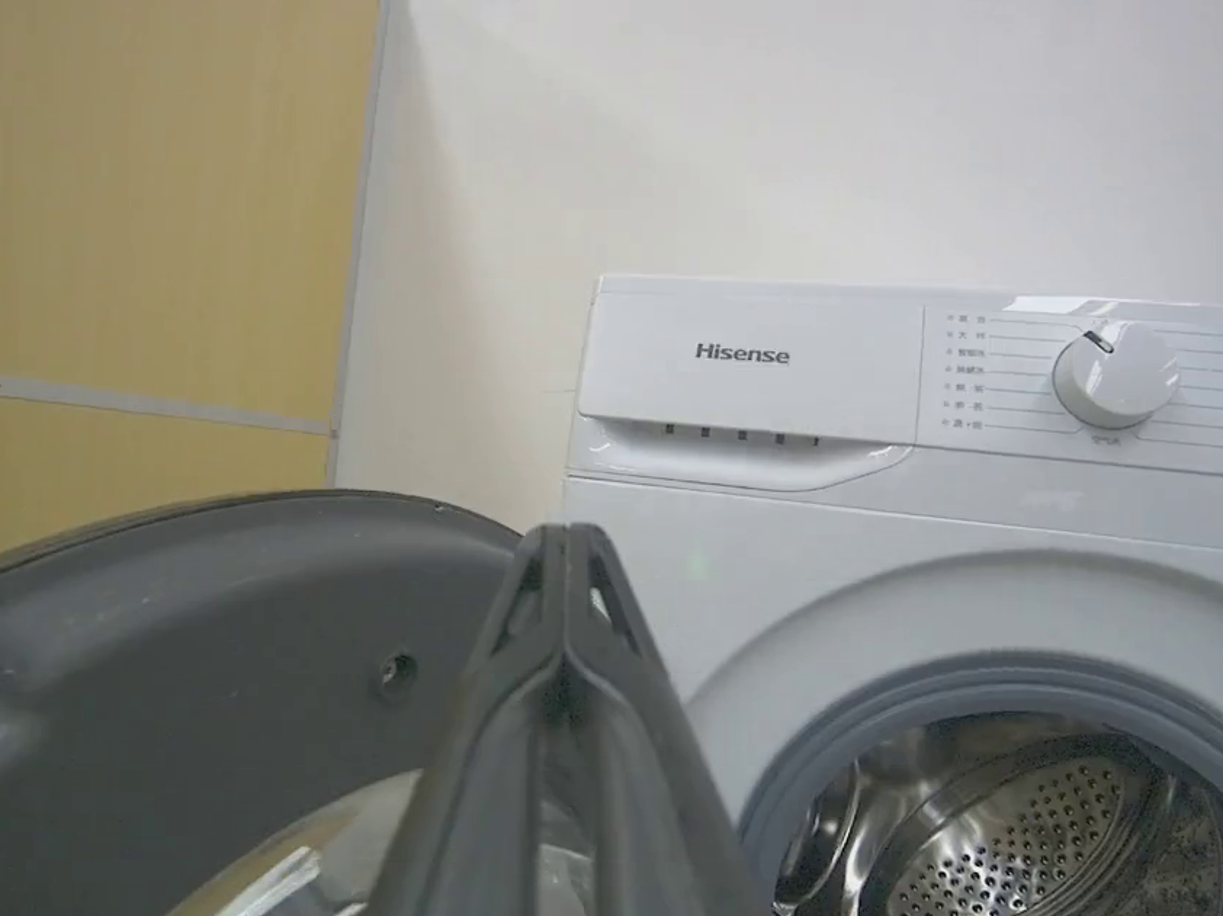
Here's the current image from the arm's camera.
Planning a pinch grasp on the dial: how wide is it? About 6 cm
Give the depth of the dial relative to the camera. About 37 cm
